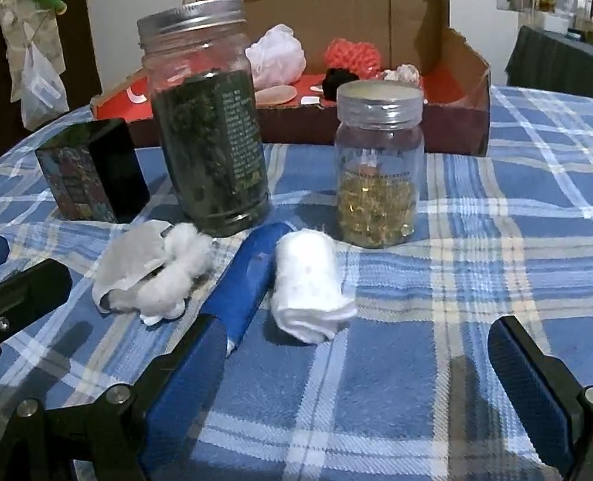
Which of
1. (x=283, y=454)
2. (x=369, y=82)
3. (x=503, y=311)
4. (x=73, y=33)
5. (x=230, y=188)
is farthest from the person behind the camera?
(x=73, y=33)

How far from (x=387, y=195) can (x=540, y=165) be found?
16.0 centimetres

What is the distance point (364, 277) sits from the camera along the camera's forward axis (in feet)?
0.547

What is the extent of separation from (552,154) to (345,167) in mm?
204

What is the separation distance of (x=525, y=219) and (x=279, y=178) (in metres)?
0.163

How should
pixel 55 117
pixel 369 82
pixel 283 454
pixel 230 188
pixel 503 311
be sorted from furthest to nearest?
pixel 55 117 → pixel 230 188 → pixel 369 82 → pixel 503 311 → pixel 283 454

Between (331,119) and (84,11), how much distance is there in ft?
5.700

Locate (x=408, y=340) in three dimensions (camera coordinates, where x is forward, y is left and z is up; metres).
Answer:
(0.136, -0.044, -0.041)

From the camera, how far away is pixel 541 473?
8.0 cm

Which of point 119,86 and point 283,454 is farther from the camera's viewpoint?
point 119,86

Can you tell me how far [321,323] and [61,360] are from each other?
13.2 centimetres

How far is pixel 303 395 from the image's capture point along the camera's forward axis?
12.5 cm

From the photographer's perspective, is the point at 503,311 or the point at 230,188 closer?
the point at 503,311

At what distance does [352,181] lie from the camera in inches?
6.68

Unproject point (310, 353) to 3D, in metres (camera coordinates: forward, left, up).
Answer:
(0.140, -0.005, -0.045)

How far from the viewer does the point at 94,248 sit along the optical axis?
0.213 m

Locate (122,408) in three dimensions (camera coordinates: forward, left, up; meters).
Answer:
(0.070, 0.041, -0.038)

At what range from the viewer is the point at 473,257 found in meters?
0.165

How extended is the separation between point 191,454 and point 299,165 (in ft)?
0.656

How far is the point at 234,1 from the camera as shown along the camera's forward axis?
14.3 centimetres

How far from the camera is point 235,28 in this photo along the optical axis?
15.2 cm

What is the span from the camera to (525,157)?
23.7 cm
